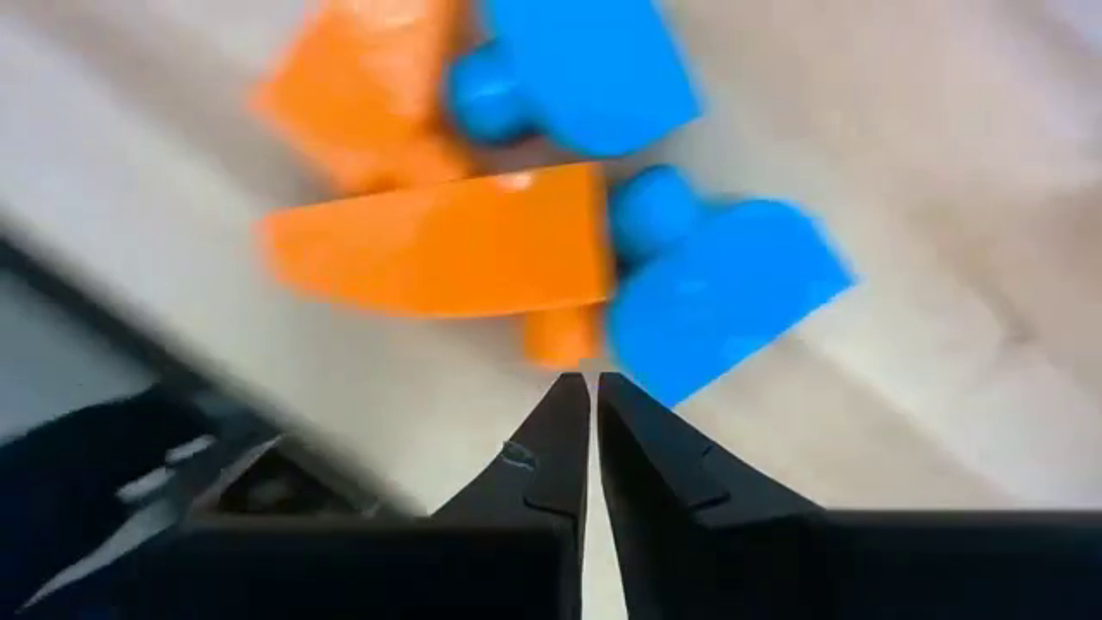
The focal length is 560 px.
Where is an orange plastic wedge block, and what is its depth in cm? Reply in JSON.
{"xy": [350, 93], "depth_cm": 14.8}
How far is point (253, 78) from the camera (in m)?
0.177
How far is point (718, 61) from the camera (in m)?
0.166
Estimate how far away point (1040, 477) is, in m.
0.189
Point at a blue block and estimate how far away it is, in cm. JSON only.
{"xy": [575, 76], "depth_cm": 14.1}
